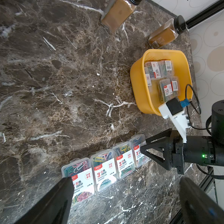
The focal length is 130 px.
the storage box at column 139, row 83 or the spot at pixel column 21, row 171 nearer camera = spot at pixel column 21, row 171
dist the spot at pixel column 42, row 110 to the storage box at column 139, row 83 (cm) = 21.7
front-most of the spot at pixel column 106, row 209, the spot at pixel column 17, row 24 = spot at pixel column 17, row 24
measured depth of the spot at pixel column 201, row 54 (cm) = 60.7
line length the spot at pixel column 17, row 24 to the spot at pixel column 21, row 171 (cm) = 22.3
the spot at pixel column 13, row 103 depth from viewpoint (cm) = 21.7
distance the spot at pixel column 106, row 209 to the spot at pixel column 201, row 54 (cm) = 75.3
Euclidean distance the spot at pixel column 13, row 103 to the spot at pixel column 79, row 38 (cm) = 17.2
